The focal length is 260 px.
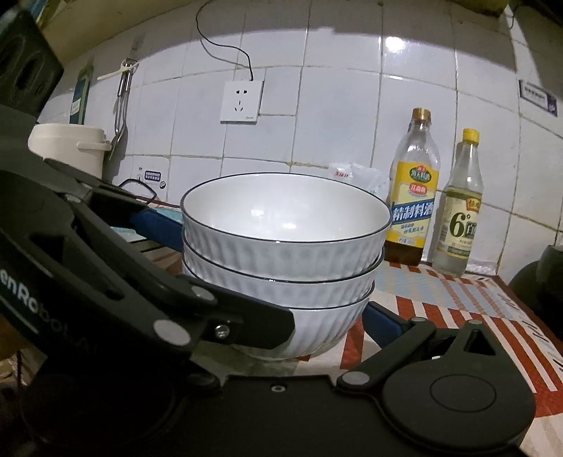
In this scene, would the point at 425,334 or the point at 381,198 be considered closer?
the point at 425,334

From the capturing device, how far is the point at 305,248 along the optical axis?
9.4 centimetres

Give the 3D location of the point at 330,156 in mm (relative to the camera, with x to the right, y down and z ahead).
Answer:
(96, -158, 453)

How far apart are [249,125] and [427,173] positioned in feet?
1.139

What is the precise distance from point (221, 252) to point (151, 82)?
70.1cm

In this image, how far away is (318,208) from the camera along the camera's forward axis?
182 mm

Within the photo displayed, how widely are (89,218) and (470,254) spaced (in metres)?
0.538

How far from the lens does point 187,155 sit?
0.553m

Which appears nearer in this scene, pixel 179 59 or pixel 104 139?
pixel 179 59

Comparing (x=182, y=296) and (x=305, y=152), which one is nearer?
(x=182, y=296)

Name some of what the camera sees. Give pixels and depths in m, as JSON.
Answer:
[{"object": "white rice cooker", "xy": [67, 144], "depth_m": 0.444}]

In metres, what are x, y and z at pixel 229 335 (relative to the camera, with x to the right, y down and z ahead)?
(-0.015, 0.028, 0.075)

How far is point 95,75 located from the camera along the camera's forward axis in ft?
2.016

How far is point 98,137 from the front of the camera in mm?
539

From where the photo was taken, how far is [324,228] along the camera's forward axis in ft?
0.592

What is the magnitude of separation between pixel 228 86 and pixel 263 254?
52.0 centimetres

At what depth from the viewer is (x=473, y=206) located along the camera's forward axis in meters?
0.323

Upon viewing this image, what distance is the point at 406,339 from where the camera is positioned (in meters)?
0.075
